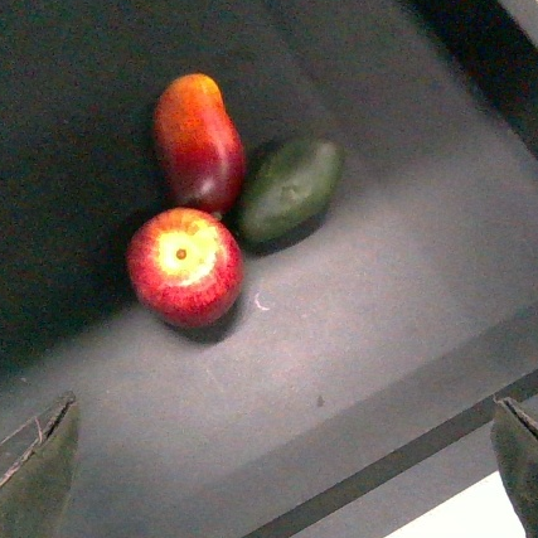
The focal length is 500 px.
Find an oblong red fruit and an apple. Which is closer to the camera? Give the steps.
Oblong red fruit: pixel (198, 144), depth ~ 34.6 cm
Apple: pixel (185, 265), depth ~ 30.3 cm
Comparison: 30.3 < 34.6
Answer: apple
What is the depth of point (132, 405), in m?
0.332
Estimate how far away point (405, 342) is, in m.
0.336
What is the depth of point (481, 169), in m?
0.374
